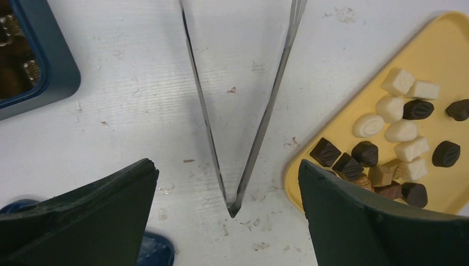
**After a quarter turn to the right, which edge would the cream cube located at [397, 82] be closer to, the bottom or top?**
bottom

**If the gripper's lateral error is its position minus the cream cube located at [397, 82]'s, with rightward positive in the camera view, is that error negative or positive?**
negative

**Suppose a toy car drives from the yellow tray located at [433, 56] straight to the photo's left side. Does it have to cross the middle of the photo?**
yes

